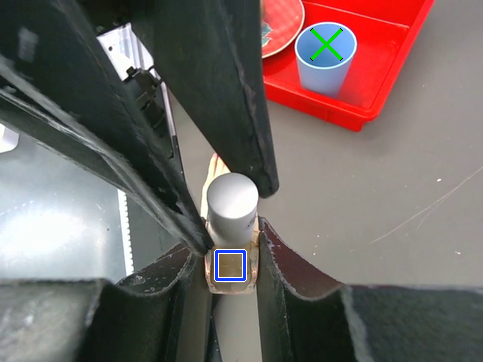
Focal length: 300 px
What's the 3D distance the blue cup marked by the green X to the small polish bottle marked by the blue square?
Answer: Somewhere around 0.458 m.
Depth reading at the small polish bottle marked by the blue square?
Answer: I'd say 0.109 m.
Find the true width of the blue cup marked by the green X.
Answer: Looks like 0.087 m.
